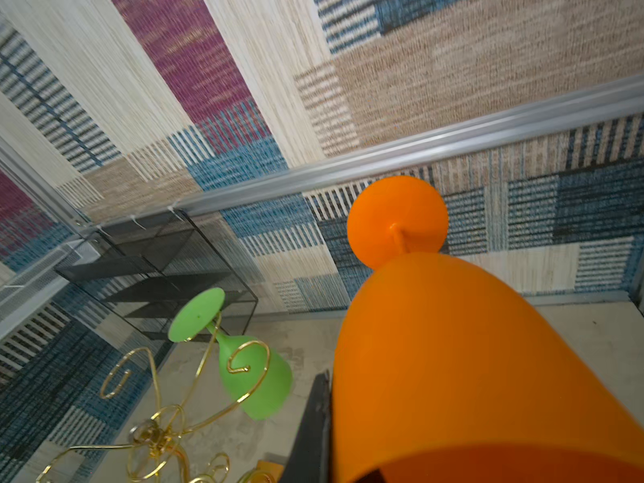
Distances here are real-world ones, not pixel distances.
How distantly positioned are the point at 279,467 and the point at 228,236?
0.455 m

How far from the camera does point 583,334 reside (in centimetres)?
45.6

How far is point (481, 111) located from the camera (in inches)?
15.00

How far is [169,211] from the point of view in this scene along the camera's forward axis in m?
0.570

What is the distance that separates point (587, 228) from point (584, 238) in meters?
0.022

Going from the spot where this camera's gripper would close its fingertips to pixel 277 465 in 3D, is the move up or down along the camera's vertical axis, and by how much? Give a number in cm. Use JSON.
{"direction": "down", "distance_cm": 32.1}

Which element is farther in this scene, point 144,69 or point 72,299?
point 72,299

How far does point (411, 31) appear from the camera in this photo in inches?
13.40

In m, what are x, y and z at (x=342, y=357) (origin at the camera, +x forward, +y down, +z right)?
(0.081, 0.032, 0.006)

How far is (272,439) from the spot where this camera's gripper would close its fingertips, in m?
0.552

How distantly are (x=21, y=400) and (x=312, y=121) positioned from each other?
0.852 m

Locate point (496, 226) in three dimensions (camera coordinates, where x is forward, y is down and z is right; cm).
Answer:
(48.8, -2.7, 32.2)

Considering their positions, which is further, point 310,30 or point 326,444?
point 310,30

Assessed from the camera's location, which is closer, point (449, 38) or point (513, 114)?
point (513, 114)

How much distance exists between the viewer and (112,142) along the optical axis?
0.560 m

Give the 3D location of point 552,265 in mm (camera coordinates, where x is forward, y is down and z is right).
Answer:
(505, 43, 440)

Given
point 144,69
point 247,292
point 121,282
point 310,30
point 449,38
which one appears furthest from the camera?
point 121,282

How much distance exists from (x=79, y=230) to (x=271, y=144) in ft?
2.034

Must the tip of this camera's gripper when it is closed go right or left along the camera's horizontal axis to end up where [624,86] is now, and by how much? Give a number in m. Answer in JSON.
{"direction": "right", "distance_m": 0.305}

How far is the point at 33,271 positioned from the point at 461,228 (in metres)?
0.930

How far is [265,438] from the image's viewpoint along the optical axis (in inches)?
21.50

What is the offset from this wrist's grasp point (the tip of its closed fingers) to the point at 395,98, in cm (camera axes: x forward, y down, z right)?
(30.0, -24.7, 10.7)

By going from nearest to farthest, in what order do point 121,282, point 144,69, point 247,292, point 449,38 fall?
point 449,38, point 144,69, point 247,292, point 121,282

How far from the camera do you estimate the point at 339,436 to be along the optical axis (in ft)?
0.209

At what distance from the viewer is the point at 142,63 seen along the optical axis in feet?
1.446

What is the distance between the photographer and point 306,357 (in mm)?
646

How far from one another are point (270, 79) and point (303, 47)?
0.069m
